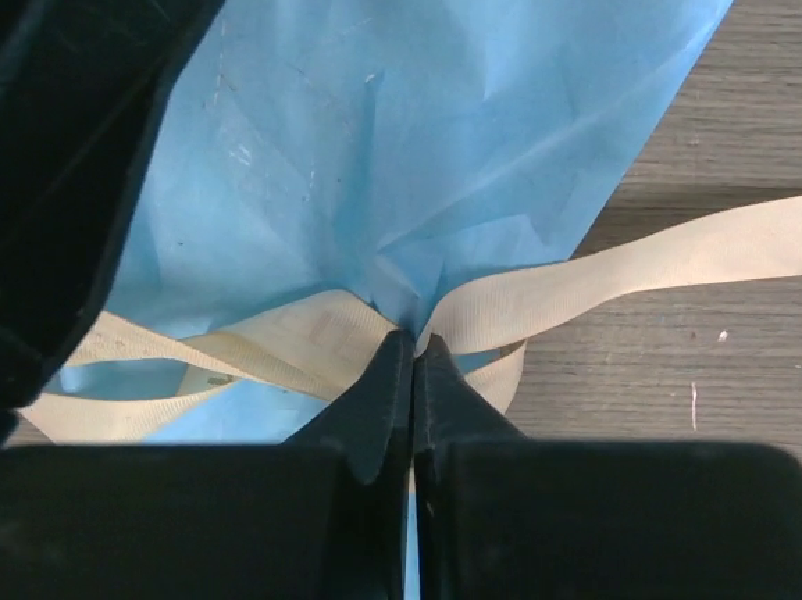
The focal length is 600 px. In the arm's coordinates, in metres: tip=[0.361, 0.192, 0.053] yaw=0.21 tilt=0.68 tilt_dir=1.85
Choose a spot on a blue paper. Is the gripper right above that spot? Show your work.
Blue paper: pixel (432, 78)
Spot straight below the gripper: (417, 321)
Gap right in the image ~ 0.005 m
Gap up in the image ~ 0.065 m
Image right, in the arm's axes = (cos(yaw), sin(yaw)) = (cos(0.21), sin(0.21)) = (0.978, 0.208)
Image up, in the arm's axes = (-sin(yaw), cos(yaw)) = (-0.208, 0.978)
Move = gap right * image right + gap up * image up = 0.005 * (0.978, 0.208) + 0.065 * (-0.208, 0.978) = (-0.009, 0.065) m
Goal = tip + move = (0.361, 0.192) + (-0.009, 0.065) = (0.352, 0.257) m
Length of the move = sqrt((-0.009)**2 + 0.065**2) = 0.066 m
Lined up (within 0.02 m)? 0.066 >= 0.02, so no
